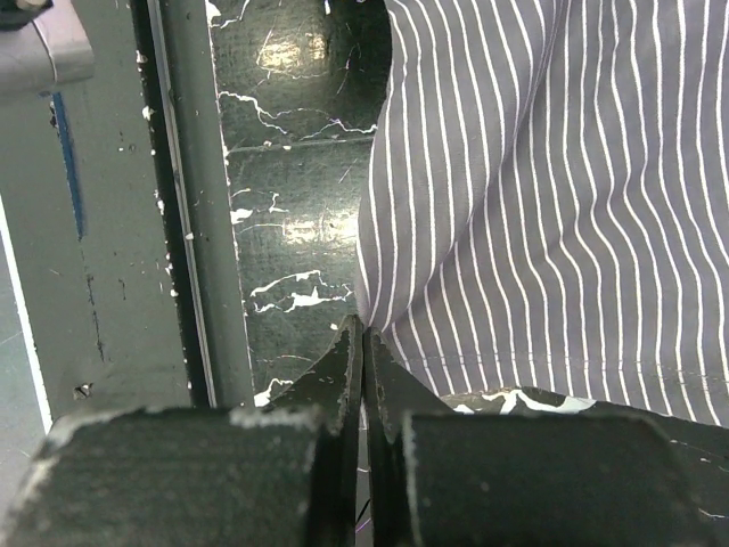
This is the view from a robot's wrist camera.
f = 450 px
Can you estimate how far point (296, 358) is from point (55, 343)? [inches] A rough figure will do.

7 in

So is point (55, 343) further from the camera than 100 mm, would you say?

yes

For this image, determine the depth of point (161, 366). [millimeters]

268 mm

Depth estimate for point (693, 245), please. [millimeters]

168 mm

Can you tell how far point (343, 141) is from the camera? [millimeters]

211 mm

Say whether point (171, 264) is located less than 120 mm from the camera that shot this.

no

